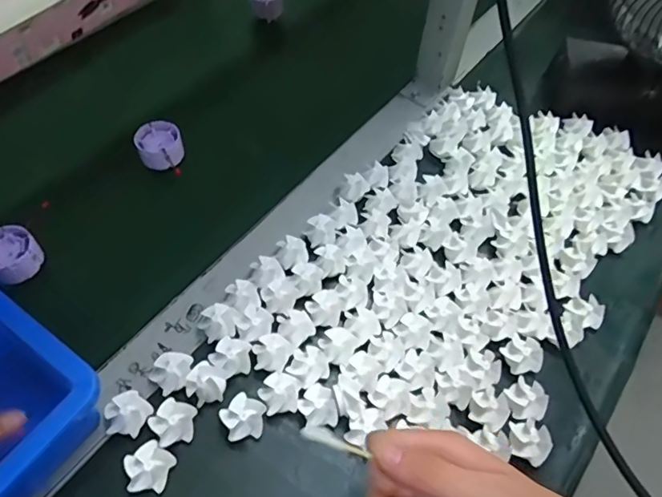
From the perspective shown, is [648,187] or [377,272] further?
[648,187]

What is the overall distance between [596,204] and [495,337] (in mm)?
208

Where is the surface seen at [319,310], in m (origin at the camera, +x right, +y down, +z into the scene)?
(-0.010, 0.054, 0.441)

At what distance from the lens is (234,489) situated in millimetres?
371

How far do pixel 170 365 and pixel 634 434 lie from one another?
140.2cm

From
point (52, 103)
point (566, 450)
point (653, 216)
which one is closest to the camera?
point (566, 450)

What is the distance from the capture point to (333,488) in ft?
1.237

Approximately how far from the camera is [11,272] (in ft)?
1.461

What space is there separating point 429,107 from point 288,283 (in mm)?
293

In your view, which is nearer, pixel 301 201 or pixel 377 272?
pixel 377 272

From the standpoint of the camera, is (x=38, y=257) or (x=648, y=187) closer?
(x=38, y=257)

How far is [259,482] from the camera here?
37.5 cm

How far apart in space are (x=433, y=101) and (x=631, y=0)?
0.799 feet

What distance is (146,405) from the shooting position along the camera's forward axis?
0.388 meters

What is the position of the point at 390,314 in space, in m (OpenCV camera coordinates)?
(0.052, 0.058, 0.439)

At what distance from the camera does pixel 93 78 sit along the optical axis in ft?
2.603

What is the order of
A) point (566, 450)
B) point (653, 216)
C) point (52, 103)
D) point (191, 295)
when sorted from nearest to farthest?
point (566, 450) → point (191, 295) → point (653, 216) → point (52, 103)

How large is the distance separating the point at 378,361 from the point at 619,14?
51.4 centimetres

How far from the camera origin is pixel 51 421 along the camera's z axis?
342 mm

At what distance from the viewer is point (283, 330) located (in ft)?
1.408

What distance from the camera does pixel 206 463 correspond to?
1.246 ft

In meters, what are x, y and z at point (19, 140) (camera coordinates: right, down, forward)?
(-0.460, -0.159, 0.743)

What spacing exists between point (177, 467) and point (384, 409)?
0.163 meters
